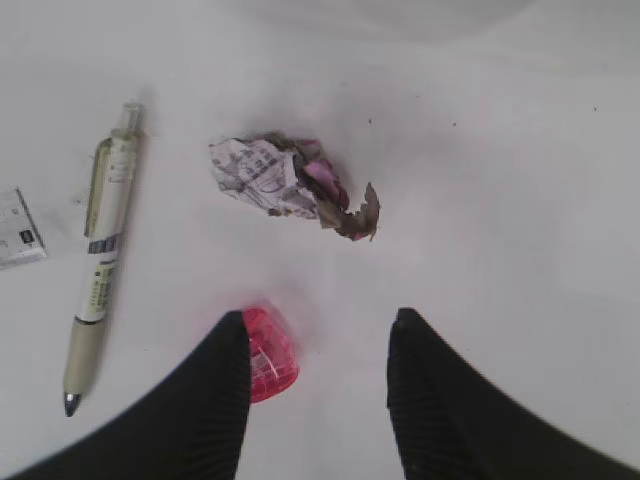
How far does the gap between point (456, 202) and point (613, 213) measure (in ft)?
0.220

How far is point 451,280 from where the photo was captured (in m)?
0.219

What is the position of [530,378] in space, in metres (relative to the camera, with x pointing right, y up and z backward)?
(0.099, -0.075, -0.236)

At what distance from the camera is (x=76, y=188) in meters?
0.204

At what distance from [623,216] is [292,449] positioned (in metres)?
0.188

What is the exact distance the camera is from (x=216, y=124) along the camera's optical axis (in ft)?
0.645

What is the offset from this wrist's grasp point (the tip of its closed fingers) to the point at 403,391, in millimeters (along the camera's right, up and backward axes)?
(18, -11, 17)

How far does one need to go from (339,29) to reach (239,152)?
0.060 metres

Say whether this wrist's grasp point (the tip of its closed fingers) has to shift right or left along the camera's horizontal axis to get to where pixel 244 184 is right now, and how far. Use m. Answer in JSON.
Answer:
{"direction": "left", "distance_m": 0.031}

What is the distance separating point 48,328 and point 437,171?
18.6cm

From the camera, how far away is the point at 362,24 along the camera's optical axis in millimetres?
186

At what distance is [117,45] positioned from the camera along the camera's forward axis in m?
0.188

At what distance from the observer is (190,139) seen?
198 mm

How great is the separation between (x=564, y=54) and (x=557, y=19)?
0.044ft

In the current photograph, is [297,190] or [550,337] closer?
[297,190]

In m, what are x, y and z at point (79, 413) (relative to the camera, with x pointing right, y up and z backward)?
(-0.117, -0.093, -0.239)

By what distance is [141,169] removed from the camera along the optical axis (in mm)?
202

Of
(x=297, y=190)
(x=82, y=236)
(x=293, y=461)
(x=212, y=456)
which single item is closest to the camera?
(x=212, y=456)

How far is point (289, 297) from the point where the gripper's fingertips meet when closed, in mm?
101

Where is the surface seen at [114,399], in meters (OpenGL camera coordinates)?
(-0.099, -0.085, -0.236)

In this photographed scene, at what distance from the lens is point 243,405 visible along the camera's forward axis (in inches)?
4.24

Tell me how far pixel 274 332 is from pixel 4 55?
152mm

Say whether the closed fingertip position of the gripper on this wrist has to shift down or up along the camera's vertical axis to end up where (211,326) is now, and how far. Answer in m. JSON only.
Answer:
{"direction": "down", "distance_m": 0.023}

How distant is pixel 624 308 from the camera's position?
22.4cm

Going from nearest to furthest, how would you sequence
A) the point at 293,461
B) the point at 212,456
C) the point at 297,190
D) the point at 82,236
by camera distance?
the point at 212,456 < the point at 297,190 < the point at 82,236 < the point at 293,461

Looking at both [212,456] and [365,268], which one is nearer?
[212,456]
